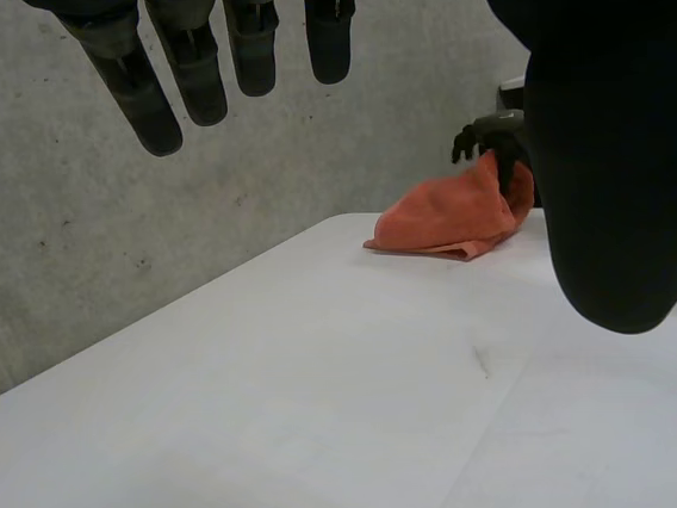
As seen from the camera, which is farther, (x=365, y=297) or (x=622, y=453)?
(x=365, y=297)

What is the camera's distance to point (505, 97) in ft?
5.496

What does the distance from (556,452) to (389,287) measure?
314 mm

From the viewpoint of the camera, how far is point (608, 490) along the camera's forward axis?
0.263 meters

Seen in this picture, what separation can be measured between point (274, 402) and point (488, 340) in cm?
20.3

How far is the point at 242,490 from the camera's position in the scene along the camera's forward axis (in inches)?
12.87

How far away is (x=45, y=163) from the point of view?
0.594 meters

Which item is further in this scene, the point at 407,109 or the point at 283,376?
the point at 407,109

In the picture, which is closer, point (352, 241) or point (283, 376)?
point (283, 376)

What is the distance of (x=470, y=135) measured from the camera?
66.4 cm

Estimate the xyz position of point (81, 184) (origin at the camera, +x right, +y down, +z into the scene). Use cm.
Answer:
(-34.4, -9.4, 62.7)

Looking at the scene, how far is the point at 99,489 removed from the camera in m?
0.362

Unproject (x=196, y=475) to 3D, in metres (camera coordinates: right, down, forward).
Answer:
(-0.107, 0.167, 0.352)

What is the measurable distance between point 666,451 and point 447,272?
33.3cm

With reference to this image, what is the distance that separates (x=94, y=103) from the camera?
63.4cm

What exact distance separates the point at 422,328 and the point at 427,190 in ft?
1.015

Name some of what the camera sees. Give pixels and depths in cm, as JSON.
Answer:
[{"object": "grey concrete wall", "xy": [81, 239], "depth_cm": 63.1}, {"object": "towel", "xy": [449, 220], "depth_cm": 62.3}]

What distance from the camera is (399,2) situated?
1.164 m
